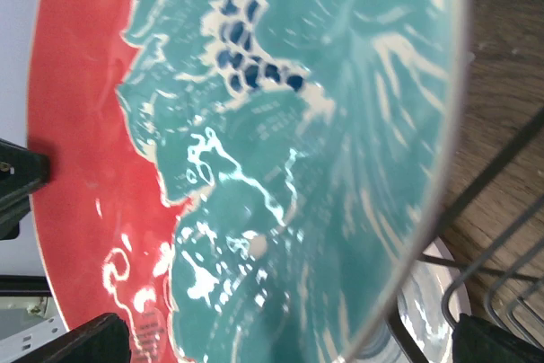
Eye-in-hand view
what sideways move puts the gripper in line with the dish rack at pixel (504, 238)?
13.3 centimeters right
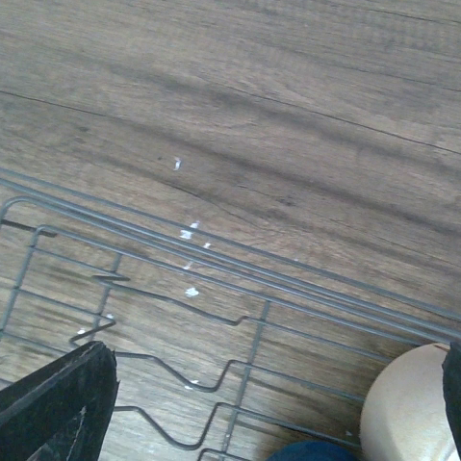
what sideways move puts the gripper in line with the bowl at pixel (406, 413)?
7.1 centimeters right
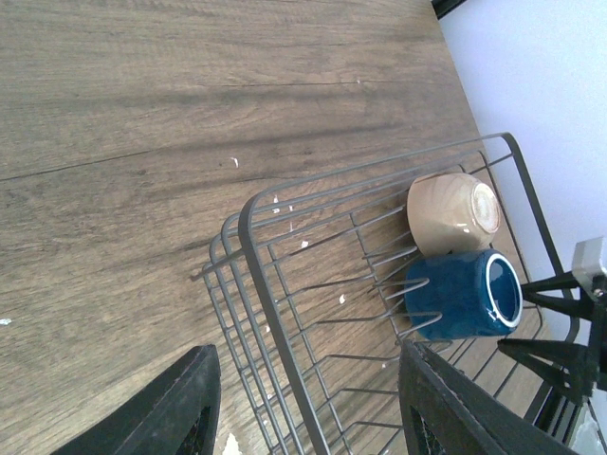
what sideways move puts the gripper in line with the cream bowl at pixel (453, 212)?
15.6 centimeters right
